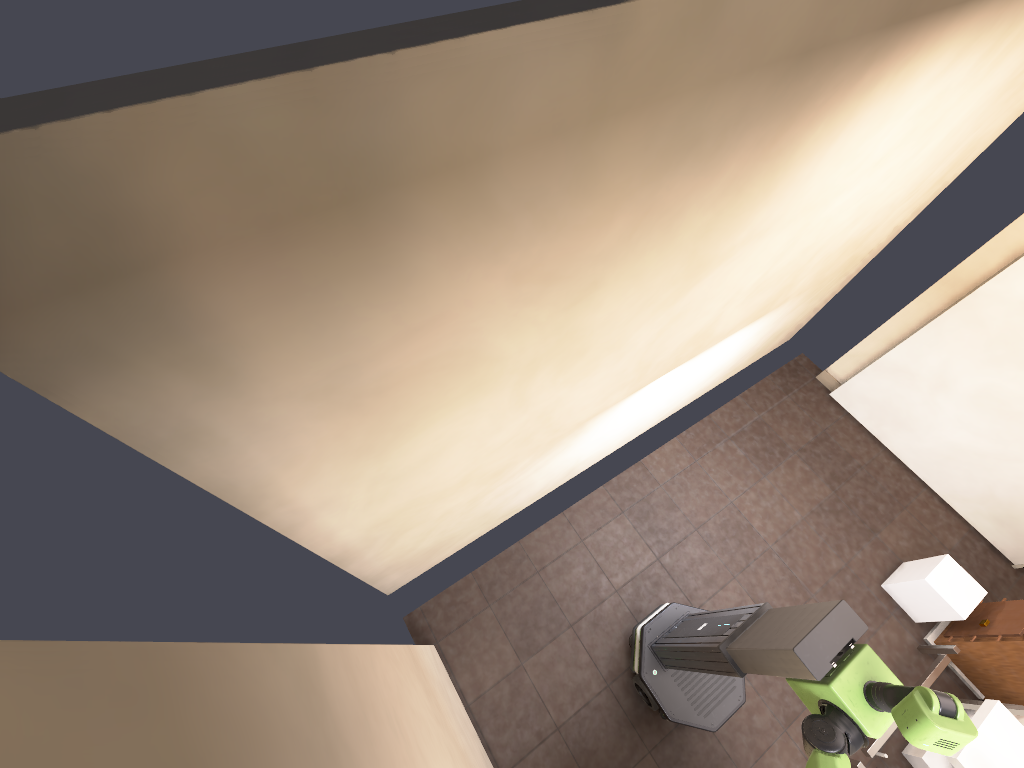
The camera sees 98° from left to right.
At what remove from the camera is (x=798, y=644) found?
1229 millimetres

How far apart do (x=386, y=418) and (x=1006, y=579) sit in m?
3.87

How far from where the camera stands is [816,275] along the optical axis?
2.25m

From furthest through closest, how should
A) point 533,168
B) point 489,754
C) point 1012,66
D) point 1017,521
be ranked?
point 1017,521 → point 489,754 → point 1012,66 → point 533,168

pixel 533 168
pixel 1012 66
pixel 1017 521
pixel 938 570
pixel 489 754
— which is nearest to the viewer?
pixel 533 168

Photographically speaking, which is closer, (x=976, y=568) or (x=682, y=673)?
(x=682, y=673)

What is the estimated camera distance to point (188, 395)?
59.9 cm

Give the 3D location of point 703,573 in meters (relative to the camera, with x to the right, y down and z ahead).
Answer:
(1.115, 1.103, 2.596)

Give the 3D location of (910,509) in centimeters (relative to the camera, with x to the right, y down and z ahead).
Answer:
(258.1, 81.3, 288.8)

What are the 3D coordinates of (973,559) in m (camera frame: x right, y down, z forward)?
(2.848, 1.083, 2.752)

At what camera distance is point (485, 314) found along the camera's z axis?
0.85 m

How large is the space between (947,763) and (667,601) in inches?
54.66

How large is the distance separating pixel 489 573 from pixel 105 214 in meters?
2.46

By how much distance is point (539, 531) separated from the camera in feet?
8.69

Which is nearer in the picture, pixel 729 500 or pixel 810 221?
pixel 810 221

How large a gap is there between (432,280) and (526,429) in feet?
3.01

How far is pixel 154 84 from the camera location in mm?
364

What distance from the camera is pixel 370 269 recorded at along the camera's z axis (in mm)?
607

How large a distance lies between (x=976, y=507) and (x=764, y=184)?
3087 mm

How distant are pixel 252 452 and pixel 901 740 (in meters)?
3.30

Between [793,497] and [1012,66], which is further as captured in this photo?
[793,497]

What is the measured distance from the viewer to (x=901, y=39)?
0.93 m

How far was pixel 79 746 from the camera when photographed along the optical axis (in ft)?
0.69
